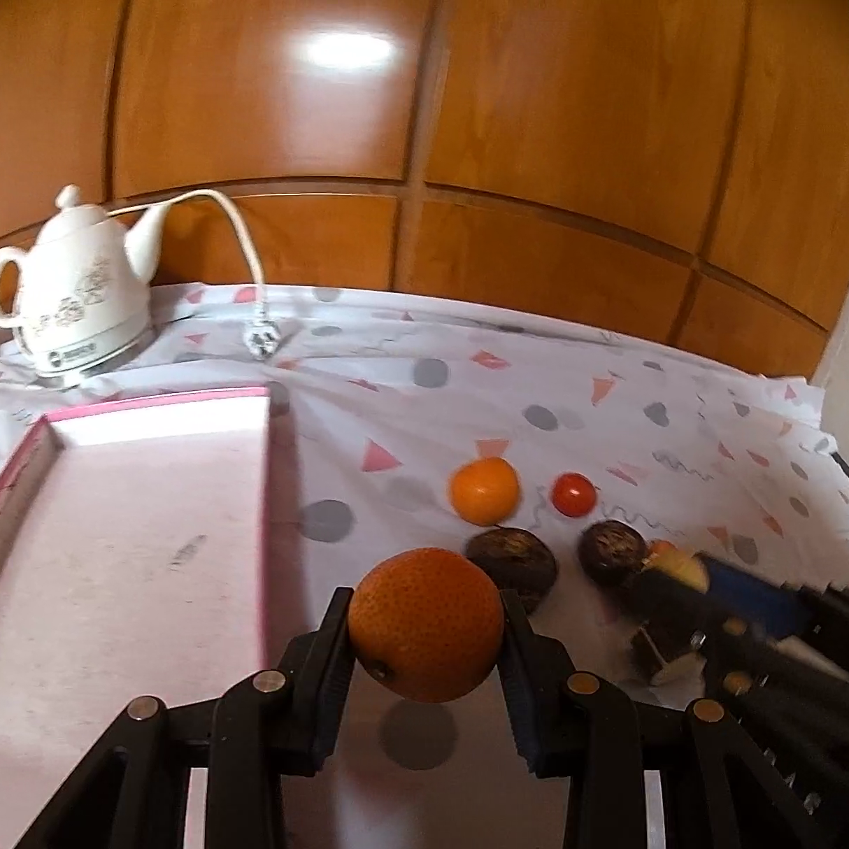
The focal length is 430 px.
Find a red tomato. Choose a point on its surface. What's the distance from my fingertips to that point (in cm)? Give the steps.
Where the fingertips would meet: at (422, 597), depth: about 13.1 cm
Red tomato: at (573, 492), depth: about 25.6 cm
Forward = object depth - fingertip depth = 25.6 - 13.1 = 12.5 cm
Right of the fingertips: about 9.3 cm
Down from the fingertips: about -3.0 cm
Total distance = sqrt(forward^2 + right^2 + down^2) = sqrt(12.5^2 + 9.3^2 + (-3.0)^2) = 15.9 cm
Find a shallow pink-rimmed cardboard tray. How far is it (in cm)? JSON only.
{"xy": [106, 578], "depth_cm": 17.1}
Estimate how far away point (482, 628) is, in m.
0.094
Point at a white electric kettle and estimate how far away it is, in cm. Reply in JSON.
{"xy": [79, 319], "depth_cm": 27.7}
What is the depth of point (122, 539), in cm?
19.1
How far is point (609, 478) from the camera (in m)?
0.302
